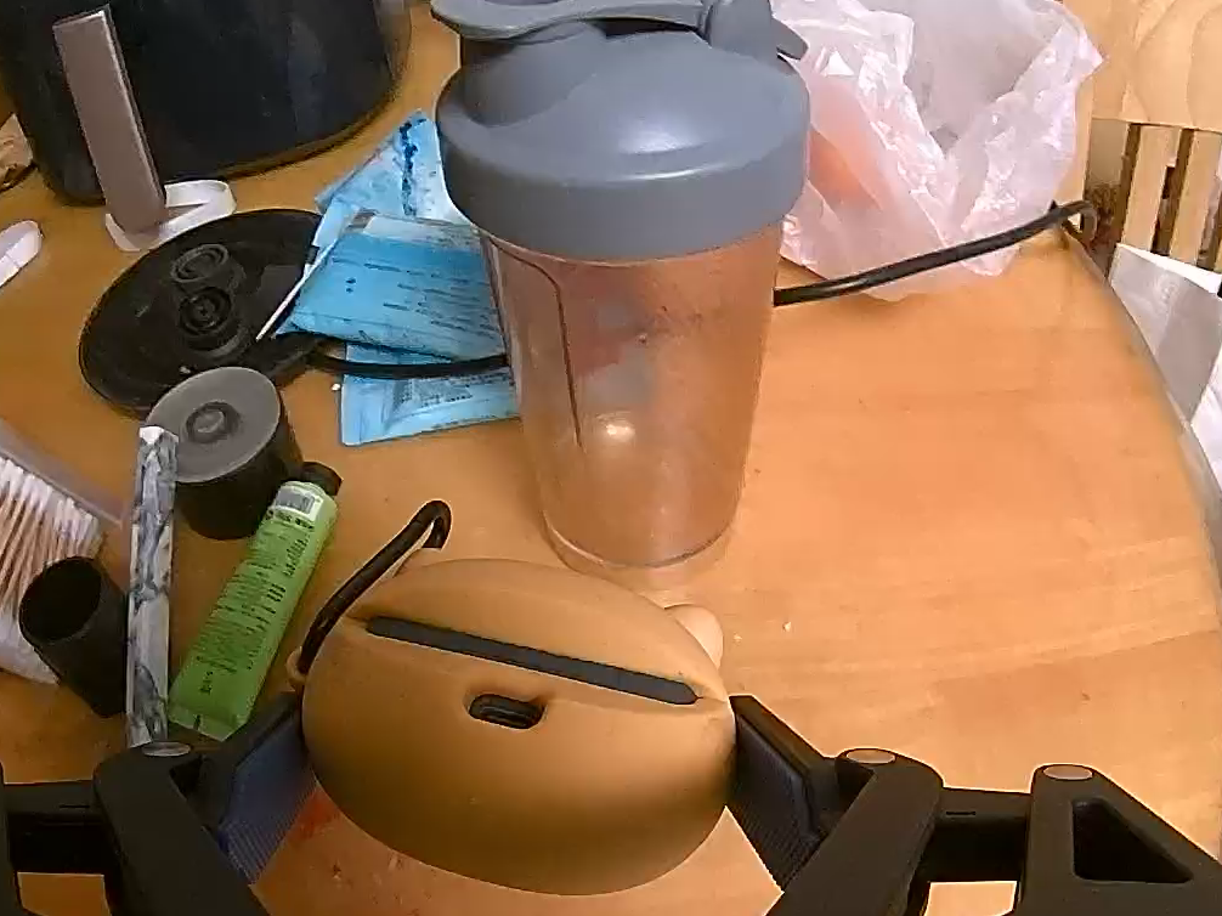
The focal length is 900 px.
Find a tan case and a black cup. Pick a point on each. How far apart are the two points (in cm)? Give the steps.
Tan case: at (592, 799), depth ≈ 10.6 cm
Black cup: at (73, 612), depth ≈ 26.5 cm
Difference in the image plane ≈ 16.3 cm
Depth difference = 26.5 − 10.6 = 15.9 cm
Straight-line distance = √(difference in the image plane² + depth difference²) = √(16.3² + 15.9²) = 22.8 cm
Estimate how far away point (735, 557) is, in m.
0.307
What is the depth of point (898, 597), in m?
0.295
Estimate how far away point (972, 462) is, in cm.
32.6
